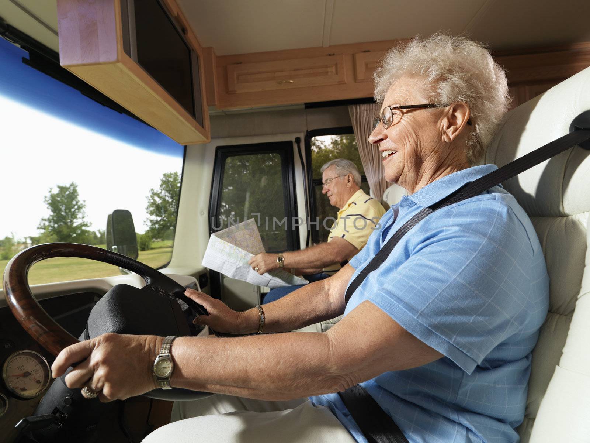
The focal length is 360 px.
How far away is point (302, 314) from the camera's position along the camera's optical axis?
1169 millimetres

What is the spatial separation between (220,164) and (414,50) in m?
2.36

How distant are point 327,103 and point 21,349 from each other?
2618 mm

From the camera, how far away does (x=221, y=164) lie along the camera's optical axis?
3.19 meters

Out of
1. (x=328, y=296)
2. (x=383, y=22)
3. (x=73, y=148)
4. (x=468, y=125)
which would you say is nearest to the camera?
(x=468, y=125)

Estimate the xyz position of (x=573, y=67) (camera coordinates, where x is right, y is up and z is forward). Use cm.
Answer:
(231, 128, 300)

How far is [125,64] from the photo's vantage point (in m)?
1.31

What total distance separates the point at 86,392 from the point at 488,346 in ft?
2.21

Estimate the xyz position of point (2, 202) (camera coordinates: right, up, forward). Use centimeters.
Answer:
(-128, 8, 157)

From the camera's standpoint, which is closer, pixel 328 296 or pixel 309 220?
pixel 328 296

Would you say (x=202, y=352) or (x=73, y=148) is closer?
(x=202, y=352)

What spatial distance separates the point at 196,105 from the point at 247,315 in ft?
5.54

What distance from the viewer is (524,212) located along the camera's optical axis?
2.55ft

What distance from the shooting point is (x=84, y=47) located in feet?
4.09

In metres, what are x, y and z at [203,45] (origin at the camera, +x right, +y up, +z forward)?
(-0.67, 1.29, 2.65)

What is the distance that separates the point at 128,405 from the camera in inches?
47.8

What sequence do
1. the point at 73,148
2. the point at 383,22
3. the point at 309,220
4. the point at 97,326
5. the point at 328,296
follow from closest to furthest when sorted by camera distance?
the point at 97,326
the point at 328,296
the point at 73,148
the point at 383,22
the point at 309,220

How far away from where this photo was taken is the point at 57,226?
1.87 m

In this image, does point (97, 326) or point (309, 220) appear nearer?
point (97, 326)

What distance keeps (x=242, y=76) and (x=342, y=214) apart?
52.3 inches

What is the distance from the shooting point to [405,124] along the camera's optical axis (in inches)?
39.6

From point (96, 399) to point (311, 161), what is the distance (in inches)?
100

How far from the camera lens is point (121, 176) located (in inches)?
96.0
